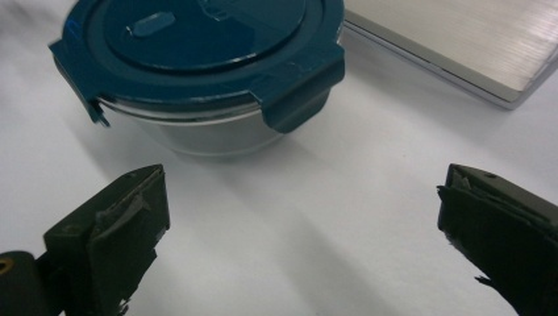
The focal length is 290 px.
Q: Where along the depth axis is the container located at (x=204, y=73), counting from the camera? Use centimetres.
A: 12.5cm
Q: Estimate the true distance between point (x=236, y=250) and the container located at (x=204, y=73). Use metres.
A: 0.091m
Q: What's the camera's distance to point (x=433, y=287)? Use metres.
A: 0.139m
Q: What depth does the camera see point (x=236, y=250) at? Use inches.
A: 6.0in
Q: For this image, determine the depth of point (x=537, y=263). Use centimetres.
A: 6.2cm
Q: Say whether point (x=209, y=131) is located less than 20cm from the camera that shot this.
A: yep
